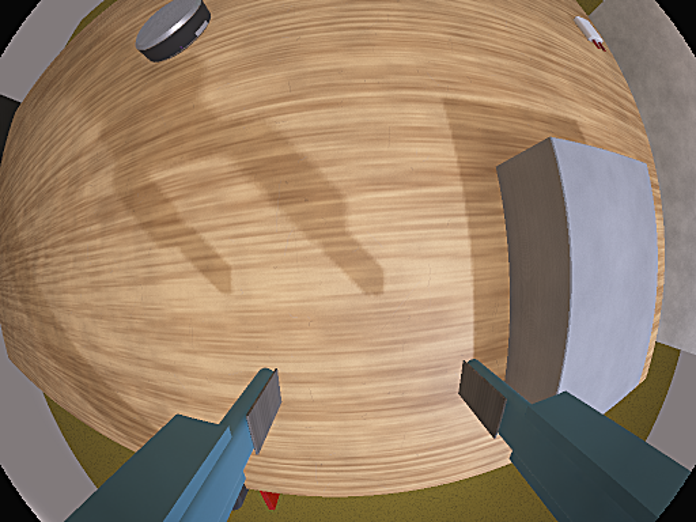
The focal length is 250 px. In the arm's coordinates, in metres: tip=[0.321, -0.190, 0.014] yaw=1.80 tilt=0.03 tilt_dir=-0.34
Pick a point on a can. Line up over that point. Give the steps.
Can: pixel (181, 37)
Going straight down, the gripper lands at: (365, 340)
Offset right in the image ~ -0.166 m
Offset up in the image ~ 0.275 m
Image right, in the arm's axes = (cos(yaw), sin(yaw)) = (cos(1.80), sin(1.80)) = (-0.227, 0.974)
Image up, in the arm's axes = (-sin(yaw), cos(yaw)) = (-0.974, -0.227)
Move = offset right * image right + offset up * image up = -0.166 * (-0.227, 0.974) + 0.275 * (-0.974, -0.227) = (-0.230, -0.224) m
Goal = tip + move = (0.321, -0.190) + (-0.230, -0.224) = (0.091, -0.414) m
Distance to move = sqrt((-0.230)**2 + (-0.224)**2) = 0.321 m
Lined up to begin with (within 0.02 m)? 0.321 >= 0.02, so no
